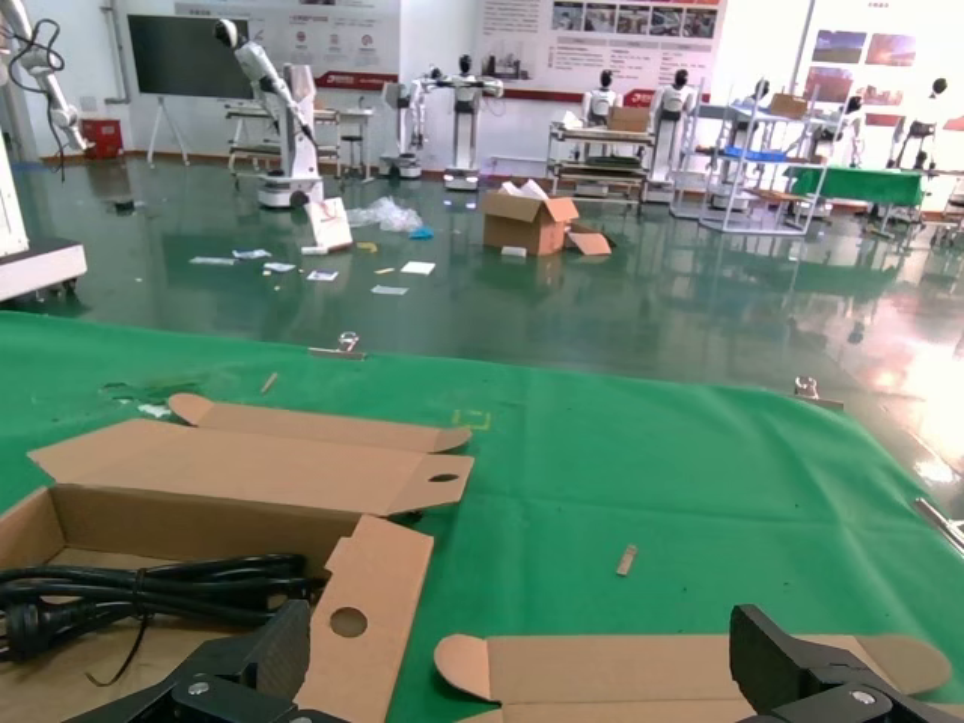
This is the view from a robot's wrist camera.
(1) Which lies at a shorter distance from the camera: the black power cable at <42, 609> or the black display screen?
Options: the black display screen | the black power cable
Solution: the black power cable
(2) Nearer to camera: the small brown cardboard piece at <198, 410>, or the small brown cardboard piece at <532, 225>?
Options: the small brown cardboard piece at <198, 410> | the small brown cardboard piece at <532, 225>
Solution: the small brown cardboard piece at <198, 410>
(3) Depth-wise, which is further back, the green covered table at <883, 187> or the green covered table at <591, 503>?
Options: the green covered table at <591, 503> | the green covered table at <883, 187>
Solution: the green covered table at <883, 187>
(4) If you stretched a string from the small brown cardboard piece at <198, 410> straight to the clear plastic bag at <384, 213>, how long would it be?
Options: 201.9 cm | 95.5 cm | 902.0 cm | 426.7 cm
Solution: 426.7 cm
